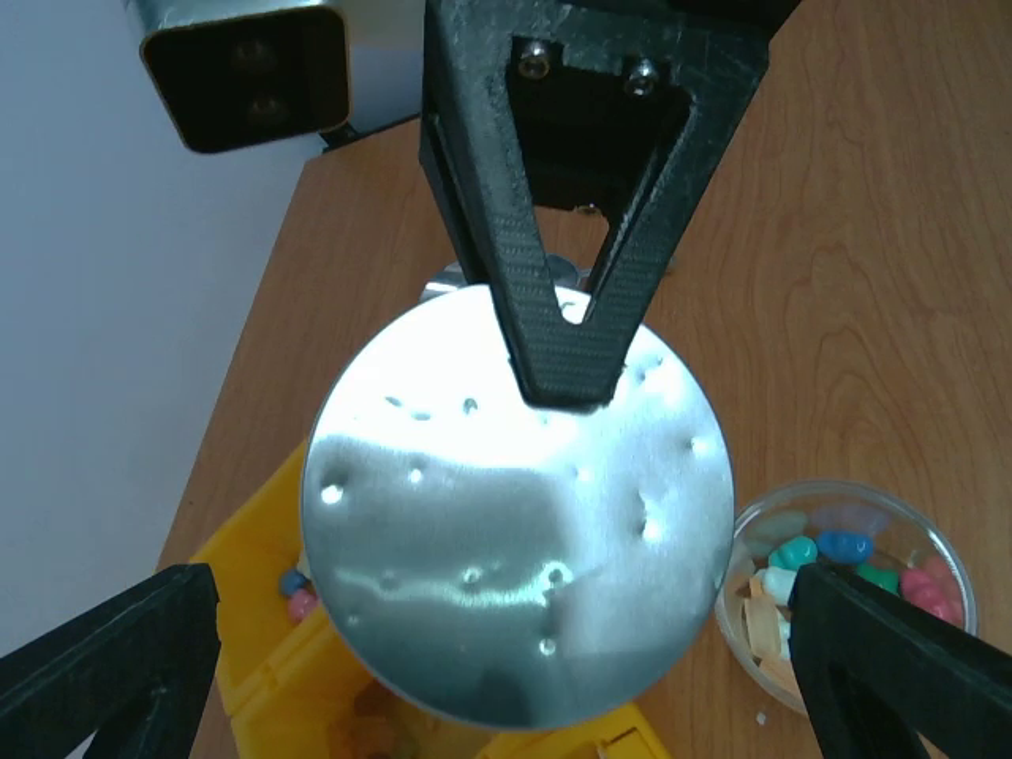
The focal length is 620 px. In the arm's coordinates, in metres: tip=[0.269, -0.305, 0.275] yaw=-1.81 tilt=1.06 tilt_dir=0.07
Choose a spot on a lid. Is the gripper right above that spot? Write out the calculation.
Lid: at (517, 562)
Going straight down, the gripper lands at: (552, 623)
Offset right in the image ≈ -0.004 m
Offset up in the image ≈ 0.010 m
Image right, in the arm's axes = (cos(yaw), sin(yaw)) = (cos(-1.81), sin(-1.81)) = (-0.237, -0.972)
Image up, in the arm's axes = (-sin(yaw), cos(yaw)) = (0.972, -0.237)
Move = offset right · image right + offset up · image up = -0.004 · (-0.237, -0.972) + 0.010 · (0.972, -0.237) = (0.011, 0.002) m
Target = tip + move = (0.269, -0.305) + (0.011, 0.002) = (0.280, -0.303) m
Distance to move = √(0.011² + 0.002²) = 0.011 m
Lined up (within 0.02 m)? 0.011 < 0.02, so yes
